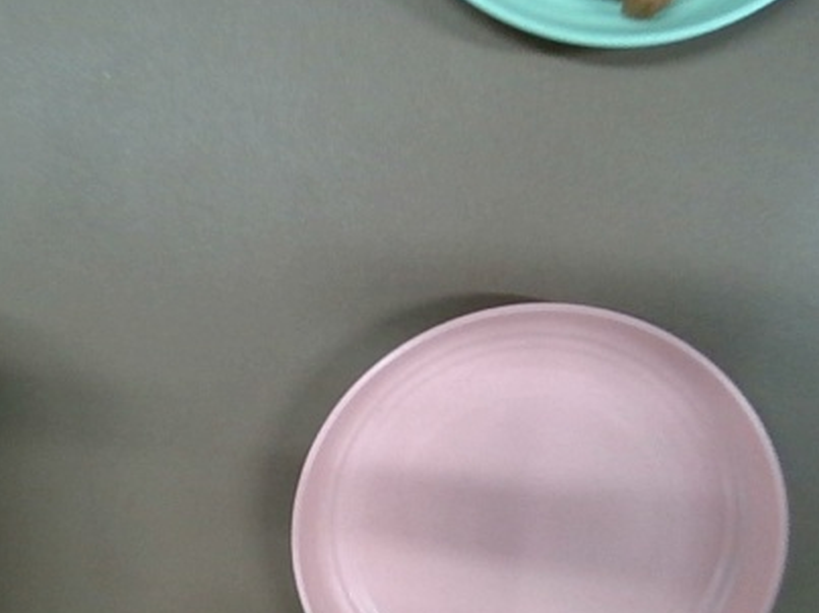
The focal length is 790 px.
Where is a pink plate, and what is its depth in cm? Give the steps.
Pixel: (539, 526)
Endpoints: (302, 599), (777, 459)
Apparent size = √((777 − 302)² + (599 − 459)²) = 495 px
Real size ≈ 20.1 cm
Depth = focal length × real size / apparent size = 790 × 20.1 / 495 = 32.1 cm
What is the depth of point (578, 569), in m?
0.34
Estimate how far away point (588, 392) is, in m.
0.32
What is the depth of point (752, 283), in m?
0.31
